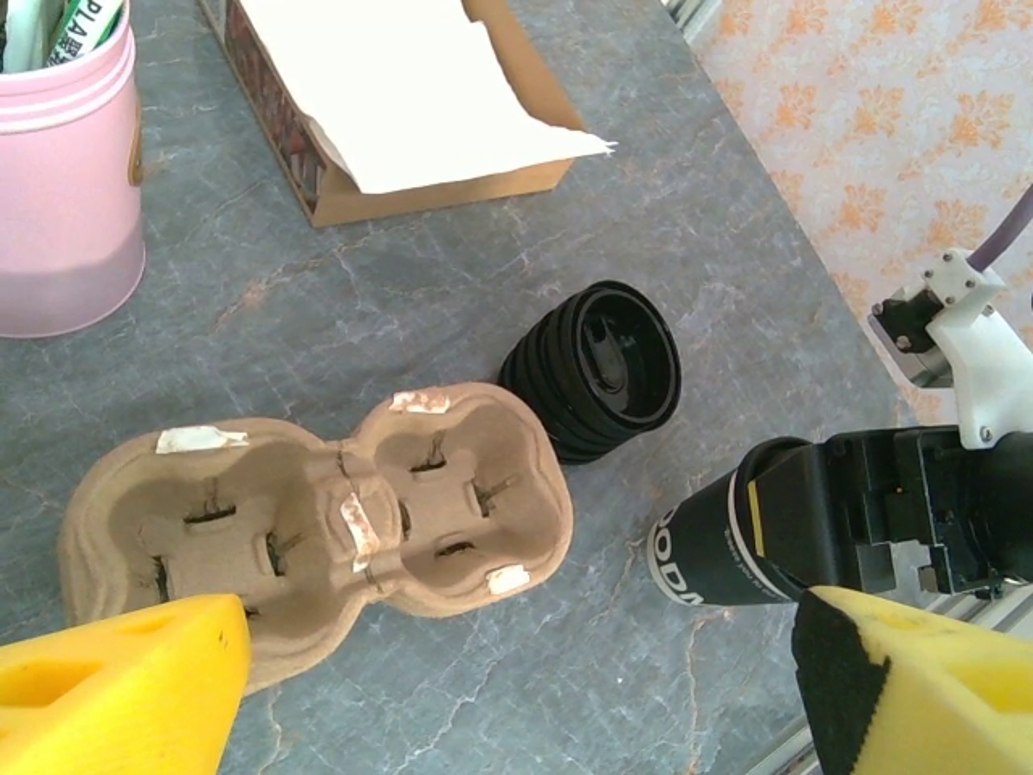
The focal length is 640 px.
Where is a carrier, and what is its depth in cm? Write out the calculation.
Pixel: (323, 517)
Endpoints: (62, 586), (570, 502)
Span in the image = √((570 − 62)² + (586 − 502)²) = 515 px
True span ≈ 21.3 cm
Distance from the camera = focal length × true span ÷ span in the image = 640 × 21.3 ÷ 515 = 26.5 cm
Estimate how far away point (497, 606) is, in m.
0.354
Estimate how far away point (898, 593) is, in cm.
49.7
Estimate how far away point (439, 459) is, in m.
0.347
